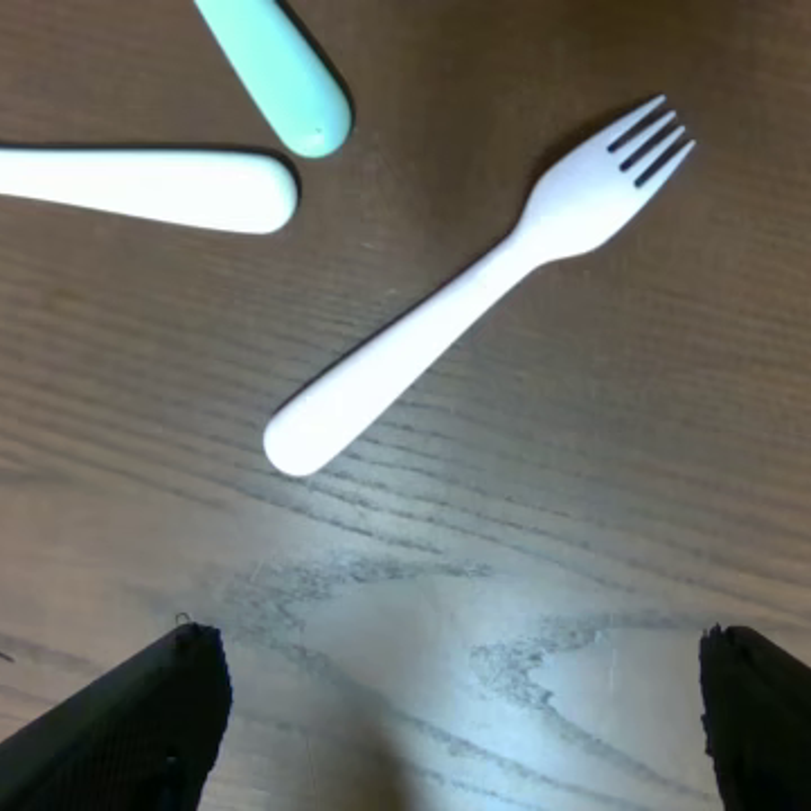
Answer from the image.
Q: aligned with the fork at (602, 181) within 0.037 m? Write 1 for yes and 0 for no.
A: 0
